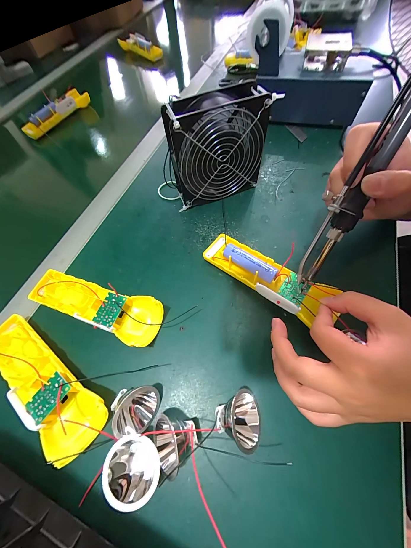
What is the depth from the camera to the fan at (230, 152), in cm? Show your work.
Opposite edges: (163, 125), (285, 95)
Actual span across the line of sight ~ 16.7 cm
Span in pixels = sqrt((285 - 163)**2 + (125 - 95)**2) = 126 px
Focal length ~ 210 px
Distance from the camera = focal length * actual span / span in pixels = 210 * 16.7 / 126 = 27.8 cm
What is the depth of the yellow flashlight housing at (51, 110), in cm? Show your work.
Opposite edges: (24, 133), (86, 92)
Actual span across the line of sight ~ 17.2 cm
Span in pixels = sqrt((86 - 24)**2 + (133 - 92)**2) = 74 px
Distance from the camera = focal length * actual span / span in pixels = 210 * 17.2 / 74 = 48.8 cm
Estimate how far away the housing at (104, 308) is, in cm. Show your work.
Opposite edges: (43, 276), (159, 331)
Actual span across the line of sight ~ 14.9 cm
Span in pixels = sqrt((159 - 43)**2 + (331 - 276)**2) = 128 px
Distance from the camera = focal length * actual span / span in pixels = 210 * 14.9 / 128 = 24.4 cm
